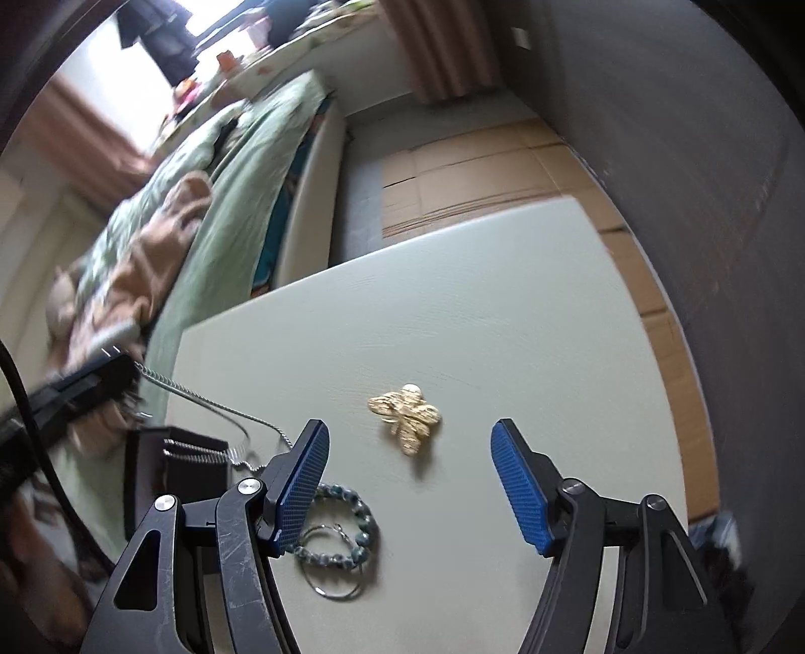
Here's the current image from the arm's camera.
the gold brooch span across (m):
0.027
distance between the gold brooch at pixel (x=404, y=418) and the table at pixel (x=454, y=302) (m):
0.078
distance camera to the gold brooch (m):
0.173
depth of the table (m):
0.194
